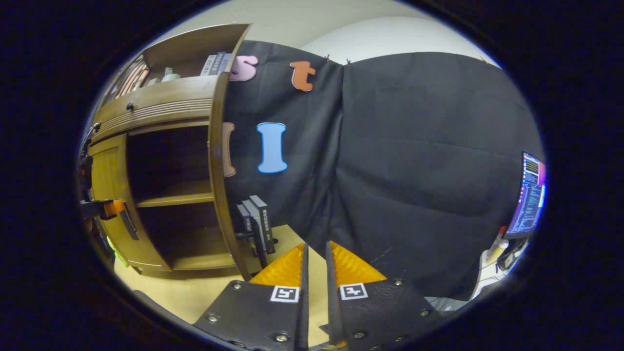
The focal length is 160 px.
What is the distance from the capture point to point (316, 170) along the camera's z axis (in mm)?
811

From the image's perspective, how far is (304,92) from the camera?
70.9cm

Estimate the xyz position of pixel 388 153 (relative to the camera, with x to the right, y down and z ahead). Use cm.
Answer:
(31.9, -12.2, 59.8)

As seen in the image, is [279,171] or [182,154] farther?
[279,171]

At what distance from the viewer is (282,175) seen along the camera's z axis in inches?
29.04

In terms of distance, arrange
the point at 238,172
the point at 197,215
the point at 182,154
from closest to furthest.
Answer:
1. the point at 182,154
2. the point at 197,215
3. the point at 238,172

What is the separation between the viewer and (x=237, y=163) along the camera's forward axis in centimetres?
62.5

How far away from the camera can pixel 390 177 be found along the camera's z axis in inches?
23.50

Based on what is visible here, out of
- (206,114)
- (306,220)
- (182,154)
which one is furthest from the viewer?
(306,220)

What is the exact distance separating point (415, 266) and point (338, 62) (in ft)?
4.610

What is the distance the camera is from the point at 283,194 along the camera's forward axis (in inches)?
29.43

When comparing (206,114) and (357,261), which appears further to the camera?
(206,114)

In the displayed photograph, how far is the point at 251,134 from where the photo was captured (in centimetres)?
62.9

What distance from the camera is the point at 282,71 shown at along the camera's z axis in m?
0.619

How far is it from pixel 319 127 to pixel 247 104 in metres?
0.379

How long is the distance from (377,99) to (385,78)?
144 millimetres

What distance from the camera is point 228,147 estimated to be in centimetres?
59.1

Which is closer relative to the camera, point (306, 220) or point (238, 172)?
point (238, 172)

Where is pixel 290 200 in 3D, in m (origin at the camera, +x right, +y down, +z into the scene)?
(-0.112, 0.122, 0.776)

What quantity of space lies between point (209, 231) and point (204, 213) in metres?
0.084

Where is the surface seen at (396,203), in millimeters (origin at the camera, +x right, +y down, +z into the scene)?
(352, 113, 583)

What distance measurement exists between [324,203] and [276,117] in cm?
58.9

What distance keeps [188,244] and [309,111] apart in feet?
2.824
